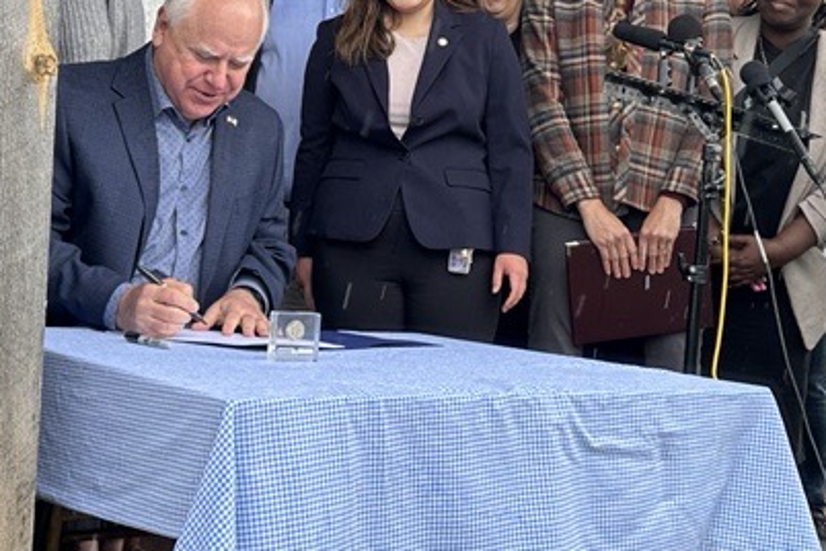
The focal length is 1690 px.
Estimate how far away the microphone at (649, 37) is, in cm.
346.7
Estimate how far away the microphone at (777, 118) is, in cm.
333.6
